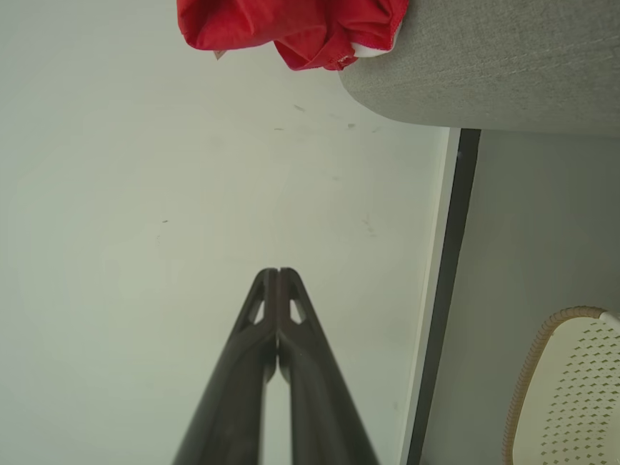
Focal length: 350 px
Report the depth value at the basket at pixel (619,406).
43.1 cm
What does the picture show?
A dark gripper points at a scuffed white surface, with red fabric, a grey upholstered item and a cream perforated object around the edges.
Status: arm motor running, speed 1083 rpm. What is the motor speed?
The motor speed is 1083 rpm.
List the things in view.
Red fabric, a grey upholstered item, a white surface with a dark strip along its edge, a grey surface, a cream perforated object and a dark gripper.
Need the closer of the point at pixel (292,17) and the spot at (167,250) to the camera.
the point at pixel (292,17)
